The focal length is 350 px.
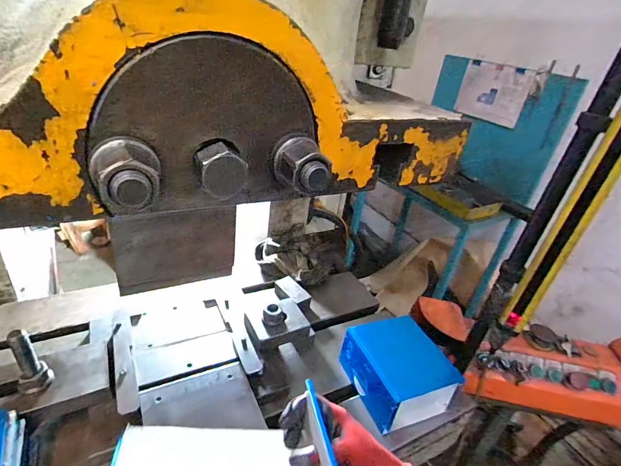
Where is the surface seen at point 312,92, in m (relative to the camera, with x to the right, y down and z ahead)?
(0.001, -0.095, 0.239)

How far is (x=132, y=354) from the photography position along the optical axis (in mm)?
528

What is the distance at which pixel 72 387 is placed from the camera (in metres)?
0.48

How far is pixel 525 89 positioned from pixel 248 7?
4.959 ft

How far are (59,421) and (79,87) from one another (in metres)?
0.52

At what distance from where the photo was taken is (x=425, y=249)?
2121 mm

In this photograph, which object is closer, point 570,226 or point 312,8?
point 312,8

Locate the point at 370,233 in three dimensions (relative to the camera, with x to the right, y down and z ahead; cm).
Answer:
(43.6, 0.5, 262.3)

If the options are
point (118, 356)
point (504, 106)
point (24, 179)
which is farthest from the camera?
point (504, 106)

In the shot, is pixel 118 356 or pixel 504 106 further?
pixel 504 106

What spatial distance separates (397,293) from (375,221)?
0.67 meters

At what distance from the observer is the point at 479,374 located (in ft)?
2.79

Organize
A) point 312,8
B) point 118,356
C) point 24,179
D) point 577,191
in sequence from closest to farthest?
point 24,179
point 312,8
point 577,191
point 118,356

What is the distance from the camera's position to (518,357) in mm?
857

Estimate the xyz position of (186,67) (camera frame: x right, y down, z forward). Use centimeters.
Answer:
(-7.0, -9.4, 19.8)

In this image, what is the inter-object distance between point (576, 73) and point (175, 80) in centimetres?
152.1

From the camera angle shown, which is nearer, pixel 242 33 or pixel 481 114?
pixel 242 33

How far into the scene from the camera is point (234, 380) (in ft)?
1.70

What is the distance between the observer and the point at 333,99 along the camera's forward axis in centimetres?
25.0

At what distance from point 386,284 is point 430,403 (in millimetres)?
1594

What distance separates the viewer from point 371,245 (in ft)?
8.76

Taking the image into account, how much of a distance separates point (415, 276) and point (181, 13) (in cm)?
197.6

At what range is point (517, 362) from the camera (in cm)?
84.4
